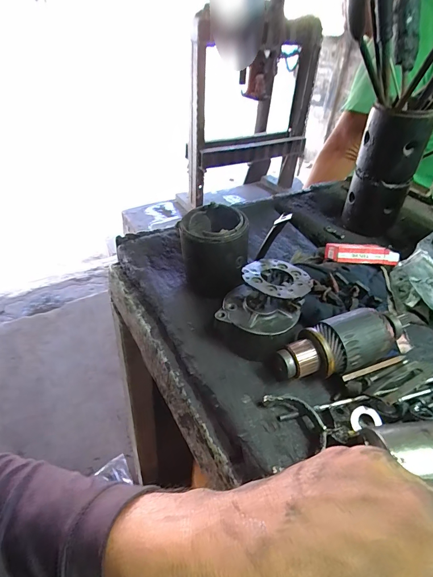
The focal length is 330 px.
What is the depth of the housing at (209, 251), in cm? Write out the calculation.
Opposite edges: (213, 203), (213, 298)
Actual size ≈ 11.5 cm
Apparent size = 298 - 203 = 95 px
Depth = focal length × actual size / apparent size = 330 × 11.5 / 95 = 39.9 cm
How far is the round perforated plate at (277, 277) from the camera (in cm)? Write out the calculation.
Opposite edges: (243, 267), (311, 289)
Actual size ≈ 7.4 cm
Apparent size = √((311 - 243)² + (289 - 267)²) = 71 px
Depth = focal length × actual size / apparent size = 330 × 7.4 / 71 = 34.4 cm
